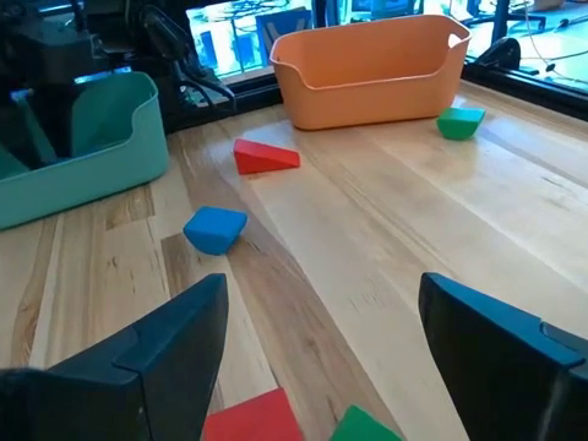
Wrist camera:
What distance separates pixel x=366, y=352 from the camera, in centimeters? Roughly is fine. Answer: Pixel x=366, y=352 sits about 21 centimeters away.
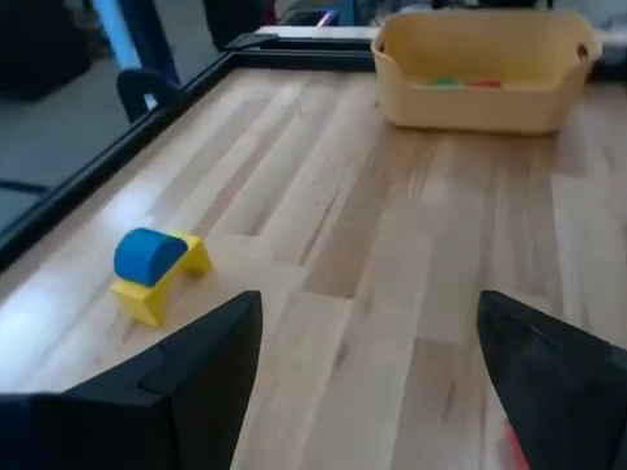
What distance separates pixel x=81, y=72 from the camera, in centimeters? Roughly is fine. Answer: Pixel x=81, y=72 sits about 317 centimeters away.
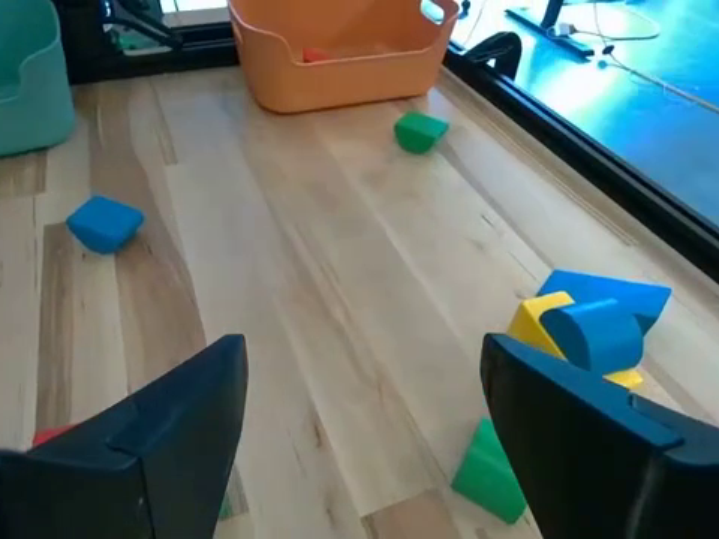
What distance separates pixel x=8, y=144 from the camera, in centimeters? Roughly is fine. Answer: Pixel x=8, y=144 sits about 36 centimeters away.
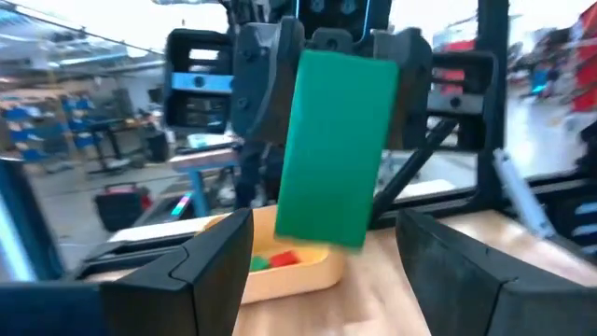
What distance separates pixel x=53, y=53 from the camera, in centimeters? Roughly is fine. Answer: Pixel x=53, y=53 sits about 405 centimeters away.
